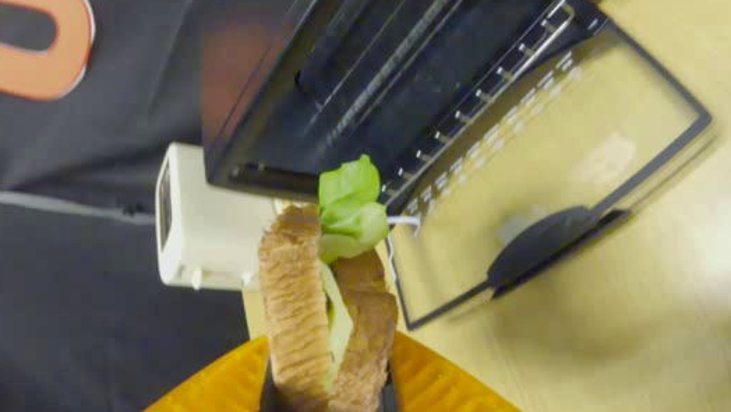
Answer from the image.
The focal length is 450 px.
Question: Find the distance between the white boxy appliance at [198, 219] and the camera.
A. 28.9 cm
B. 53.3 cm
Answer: B

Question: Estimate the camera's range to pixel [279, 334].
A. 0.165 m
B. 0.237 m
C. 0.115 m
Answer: C

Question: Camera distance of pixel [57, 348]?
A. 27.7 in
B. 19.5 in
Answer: A

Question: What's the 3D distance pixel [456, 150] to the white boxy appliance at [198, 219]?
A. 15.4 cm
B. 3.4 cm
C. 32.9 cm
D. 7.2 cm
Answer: C

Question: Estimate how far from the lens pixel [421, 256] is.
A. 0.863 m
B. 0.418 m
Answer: B

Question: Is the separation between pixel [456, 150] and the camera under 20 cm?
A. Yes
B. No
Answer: B

